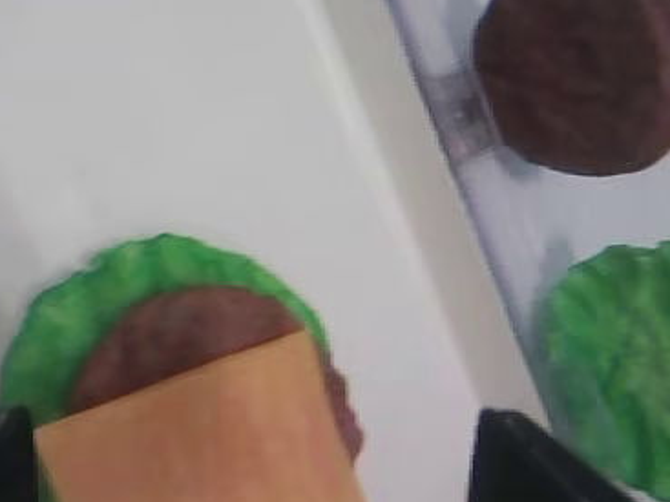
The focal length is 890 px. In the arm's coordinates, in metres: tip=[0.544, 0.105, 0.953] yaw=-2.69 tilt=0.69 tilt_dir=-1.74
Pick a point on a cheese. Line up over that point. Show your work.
Cheese: pixel (207, 491)
Spot straight below the gripper: (48, 421)
Gap right in the image ≈ 0.044 m
Gap up in the image ≈ -0.020 m
Image right, in the arm's axes = (cos(yaw), sin(yaw)) = (cos(-2.69), sin(-2.69)) = (-0.900, -0.436)
Image up, in the arm's axes = (-sin(yaw), cos(yaw)) = (0.436, -0.900)
Move = gap right · image right + gap up · image up = 0.044 · (-0.900, -0.436) + (-0.020) · (0.436, -0.900) = (-0.048, -0.001) m
Target = tip + move = (0.544, 0.105) + (-0.048, -0.001) = (0.496, 0.104) m
Length of the move = √((-0.048)² + (-0.001)²) = 0.048 m
Already lined up (within 0.02 m)? 0.048 ≥ 0.02, so no
